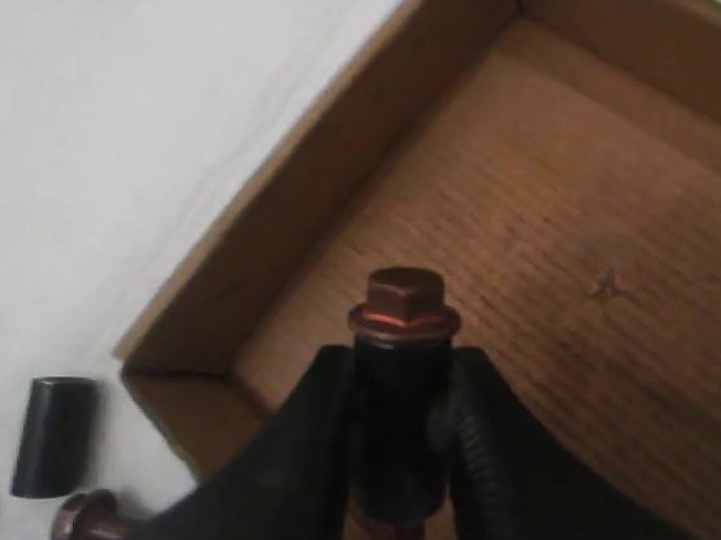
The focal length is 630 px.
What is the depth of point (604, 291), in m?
0.171
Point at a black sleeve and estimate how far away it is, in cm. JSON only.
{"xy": [402, 432], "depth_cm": 10.3}
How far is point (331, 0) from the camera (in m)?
0.223
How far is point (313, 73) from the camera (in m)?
0.217
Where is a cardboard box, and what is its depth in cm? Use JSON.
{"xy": [315, 182], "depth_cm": 17.6}
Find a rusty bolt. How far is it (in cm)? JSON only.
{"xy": [404, 304], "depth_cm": 10.1}
